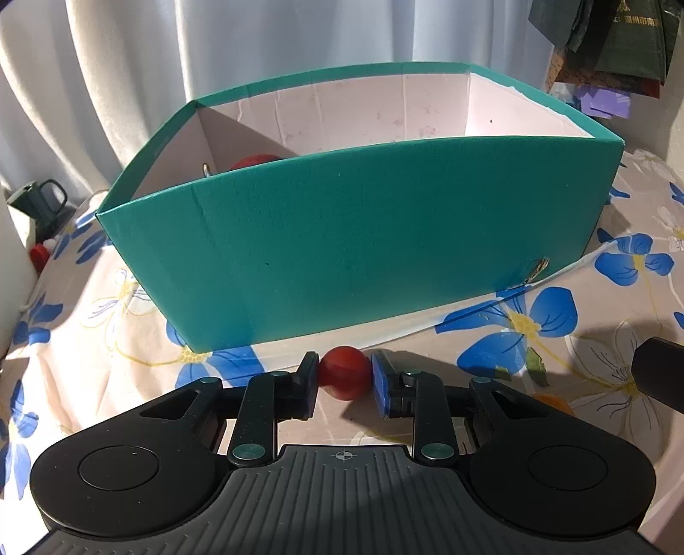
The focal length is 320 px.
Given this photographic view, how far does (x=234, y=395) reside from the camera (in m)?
0.090

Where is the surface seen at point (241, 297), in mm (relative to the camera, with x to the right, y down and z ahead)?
(-50, 8, 153)

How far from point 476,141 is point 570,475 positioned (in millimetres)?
117

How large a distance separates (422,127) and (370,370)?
10.97 inches

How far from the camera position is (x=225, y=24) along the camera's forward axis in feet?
0.933

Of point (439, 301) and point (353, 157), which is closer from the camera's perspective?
point (353, 157)

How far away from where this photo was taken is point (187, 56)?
292 mm

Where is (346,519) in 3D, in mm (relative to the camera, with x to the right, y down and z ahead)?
(1, 40, 43)

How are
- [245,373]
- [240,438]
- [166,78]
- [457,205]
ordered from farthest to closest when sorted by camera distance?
[166,78], [245,373], [457,205], [240,438]

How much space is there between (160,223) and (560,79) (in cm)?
52.2

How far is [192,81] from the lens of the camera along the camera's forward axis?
1.049 feet

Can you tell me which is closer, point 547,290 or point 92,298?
point 547,290

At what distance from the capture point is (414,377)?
0.100 m

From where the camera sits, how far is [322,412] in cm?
15.3

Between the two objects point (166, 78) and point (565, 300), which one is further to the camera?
point (166, 78)

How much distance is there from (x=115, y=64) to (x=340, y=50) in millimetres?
315

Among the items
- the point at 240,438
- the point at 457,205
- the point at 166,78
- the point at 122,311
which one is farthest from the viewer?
the point at 166,78

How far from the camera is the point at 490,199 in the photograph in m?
0.133

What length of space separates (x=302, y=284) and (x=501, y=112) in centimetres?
24.8

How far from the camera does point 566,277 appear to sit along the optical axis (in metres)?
0.192

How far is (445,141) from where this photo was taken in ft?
0.358

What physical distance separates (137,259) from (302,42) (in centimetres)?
39.2

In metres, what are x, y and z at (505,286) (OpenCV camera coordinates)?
(0.106, 0.003, 0.189)
